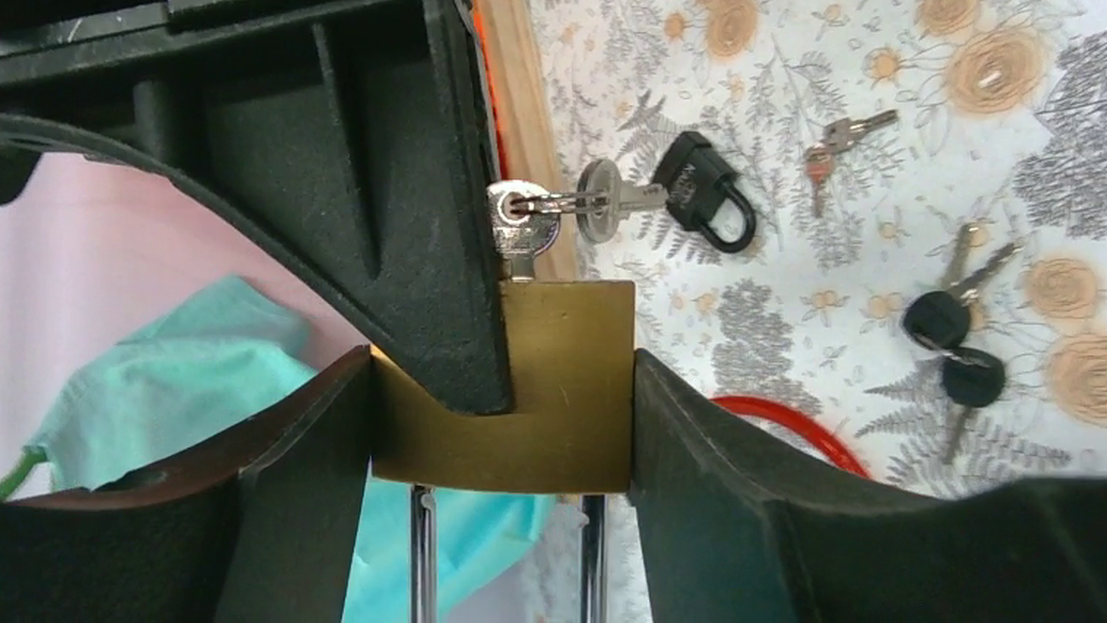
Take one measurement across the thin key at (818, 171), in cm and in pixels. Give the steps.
True size ≈ 4.3 cm
Endpoints: (818, 145), (818, 217)
Apparent size = 217 − 145 = 72 px
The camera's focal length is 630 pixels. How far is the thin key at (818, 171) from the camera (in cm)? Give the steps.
Distance from the camera = focal length × true size ÷ apparent size = 630 × 4.3 ÷ 72 = 37.6 cm
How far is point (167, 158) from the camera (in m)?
0.120
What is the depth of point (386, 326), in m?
0.125
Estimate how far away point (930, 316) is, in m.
0.313
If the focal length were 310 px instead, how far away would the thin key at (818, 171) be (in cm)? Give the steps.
Distance from the camera = focal length × true size ÷ apparent size = 310 × 4.3 ÷ 72 = 18.5 cm
